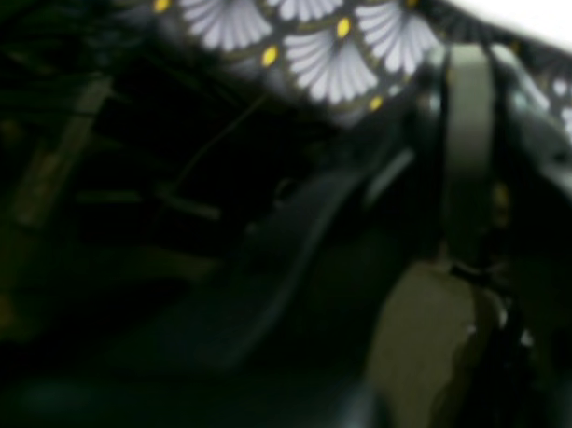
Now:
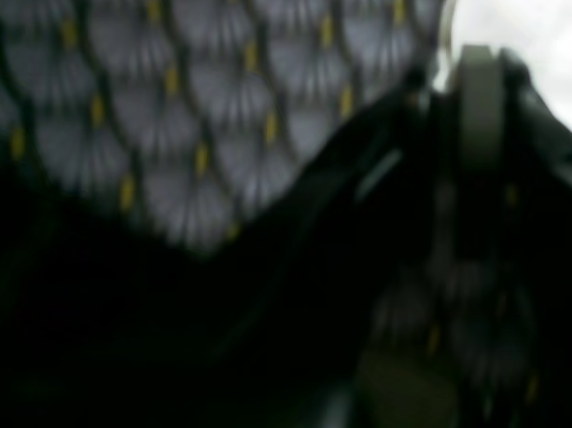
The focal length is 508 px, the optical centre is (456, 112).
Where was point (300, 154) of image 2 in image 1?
out of view
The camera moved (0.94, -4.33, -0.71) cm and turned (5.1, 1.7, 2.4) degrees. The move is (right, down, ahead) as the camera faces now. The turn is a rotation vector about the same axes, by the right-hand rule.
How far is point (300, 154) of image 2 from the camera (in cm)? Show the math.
In image 1: out of view, so can't triangulate
Depth ≈ 18.4 cm
